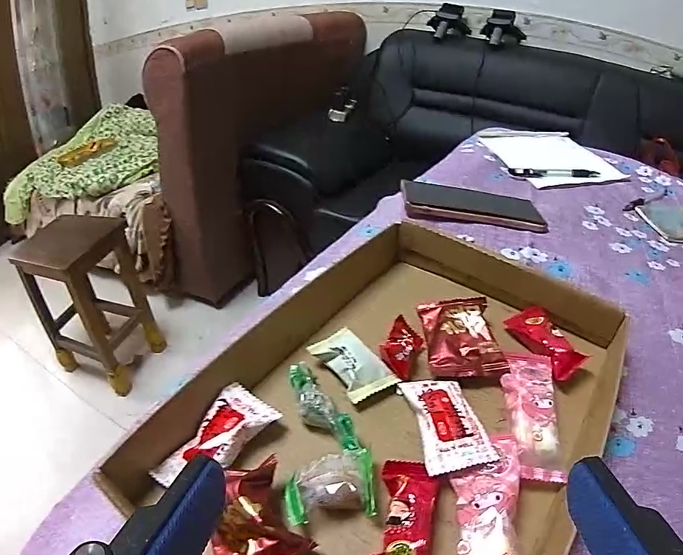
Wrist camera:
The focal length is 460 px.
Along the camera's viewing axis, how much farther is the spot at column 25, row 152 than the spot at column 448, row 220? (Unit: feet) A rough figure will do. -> The spot at column 25, row 152 sits 6 ft further back.
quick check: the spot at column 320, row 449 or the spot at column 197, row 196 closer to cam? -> It looks like the spot at column 320, row 449 is nearer.
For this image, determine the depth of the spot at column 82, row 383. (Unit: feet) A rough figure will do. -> Estimated at 4 ft.
